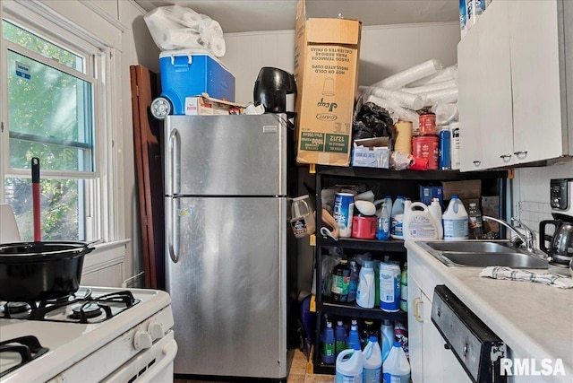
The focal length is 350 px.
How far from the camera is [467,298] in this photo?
3.50 feet

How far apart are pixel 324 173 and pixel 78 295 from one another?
148 centimetres

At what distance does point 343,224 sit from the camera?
7.27ft

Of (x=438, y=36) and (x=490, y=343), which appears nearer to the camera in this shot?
(x=490, y=343)

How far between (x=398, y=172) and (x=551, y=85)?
1057 mm

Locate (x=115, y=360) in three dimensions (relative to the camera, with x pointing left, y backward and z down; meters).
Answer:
(0.42, -0.87, 0.42)

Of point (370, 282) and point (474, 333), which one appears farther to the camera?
point (370, 282)

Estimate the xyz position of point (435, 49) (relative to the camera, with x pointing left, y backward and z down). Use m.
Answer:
(-1.13, -2.65, -1.07)

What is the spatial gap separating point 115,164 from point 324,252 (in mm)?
1487

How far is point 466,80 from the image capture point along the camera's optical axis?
1.85 m

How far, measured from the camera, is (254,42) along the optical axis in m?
2.84

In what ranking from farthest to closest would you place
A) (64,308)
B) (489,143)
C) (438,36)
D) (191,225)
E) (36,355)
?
1. (438,36)
2. (191,225)
3. (489,143)
4. (64,308)
5. (36,355)

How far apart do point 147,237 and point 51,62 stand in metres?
1.17

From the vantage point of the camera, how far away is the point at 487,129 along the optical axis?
162cm

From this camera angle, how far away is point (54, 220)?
1.87m

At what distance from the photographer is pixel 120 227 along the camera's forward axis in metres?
2.23

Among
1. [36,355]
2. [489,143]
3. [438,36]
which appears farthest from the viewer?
[438,36]

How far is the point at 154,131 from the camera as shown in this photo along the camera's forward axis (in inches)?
99.6

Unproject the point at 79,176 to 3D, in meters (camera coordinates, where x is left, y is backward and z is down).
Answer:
(1.17, -1.97, -0.09)

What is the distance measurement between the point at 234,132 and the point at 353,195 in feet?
2.77

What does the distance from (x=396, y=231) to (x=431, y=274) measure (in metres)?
0.69

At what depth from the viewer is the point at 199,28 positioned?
238cm

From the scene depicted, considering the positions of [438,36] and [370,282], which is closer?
[370,282]
